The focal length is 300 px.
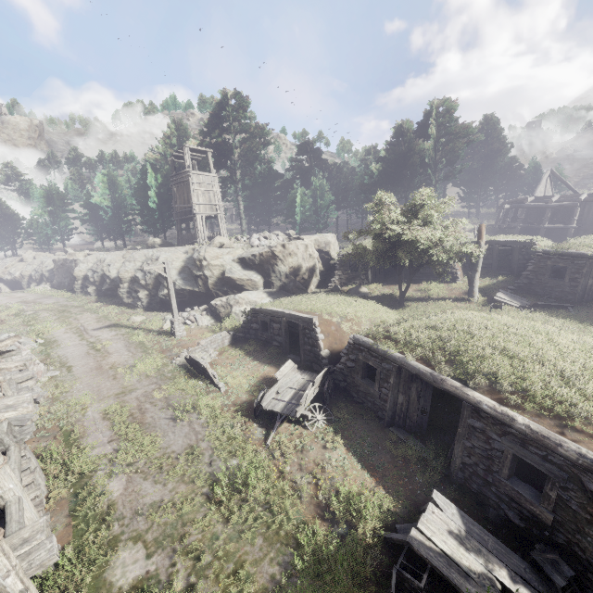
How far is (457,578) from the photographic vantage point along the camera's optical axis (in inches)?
244

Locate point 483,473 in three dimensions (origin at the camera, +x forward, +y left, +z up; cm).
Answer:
(805, -507, -482)

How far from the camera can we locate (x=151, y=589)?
20.8ft

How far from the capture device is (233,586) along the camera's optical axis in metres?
6.41

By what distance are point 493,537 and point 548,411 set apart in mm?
3181

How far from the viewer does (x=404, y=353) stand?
10461 millimetres

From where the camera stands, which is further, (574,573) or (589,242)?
(589,242)

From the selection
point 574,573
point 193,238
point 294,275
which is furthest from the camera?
point 193,238

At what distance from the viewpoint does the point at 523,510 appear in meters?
7.24

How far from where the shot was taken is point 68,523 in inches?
302

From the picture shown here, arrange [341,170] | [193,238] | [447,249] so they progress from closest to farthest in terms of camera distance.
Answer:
1. [447,249]
2. [193,238]
3. [341,170]

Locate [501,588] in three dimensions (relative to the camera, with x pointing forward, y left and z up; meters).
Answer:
(6.36, -4.40, -6.27)

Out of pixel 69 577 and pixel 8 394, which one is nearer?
pixel 69 577

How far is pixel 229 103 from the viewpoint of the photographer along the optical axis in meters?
30.9

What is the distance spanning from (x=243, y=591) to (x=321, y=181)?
1583 inches

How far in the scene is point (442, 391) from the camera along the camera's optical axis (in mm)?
11922

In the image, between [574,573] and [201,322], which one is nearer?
[574,573]

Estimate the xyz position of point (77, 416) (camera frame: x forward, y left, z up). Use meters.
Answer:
(11.62, 8.59, -4.70)

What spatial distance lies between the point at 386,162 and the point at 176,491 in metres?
32.9

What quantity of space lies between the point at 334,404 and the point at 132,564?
7784 mm

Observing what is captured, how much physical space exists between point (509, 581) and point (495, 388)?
4070 mm

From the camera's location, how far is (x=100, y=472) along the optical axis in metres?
9.16

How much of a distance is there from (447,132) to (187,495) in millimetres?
36735
